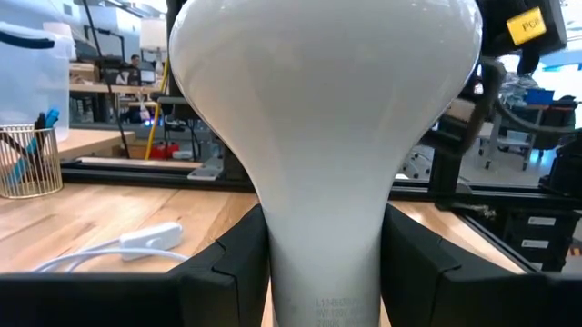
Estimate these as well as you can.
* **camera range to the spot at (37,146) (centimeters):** 46.0
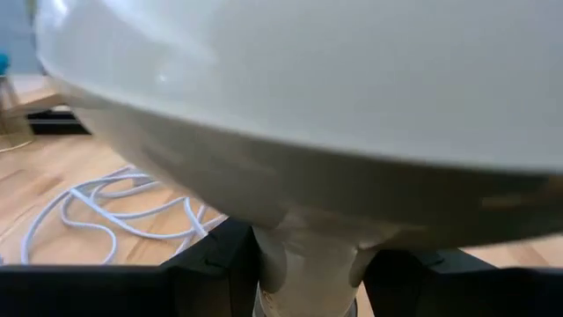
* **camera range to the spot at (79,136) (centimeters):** 36.6
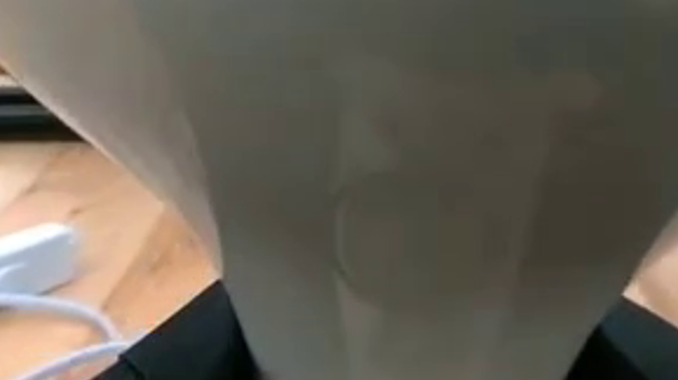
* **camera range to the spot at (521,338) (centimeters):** 6.9
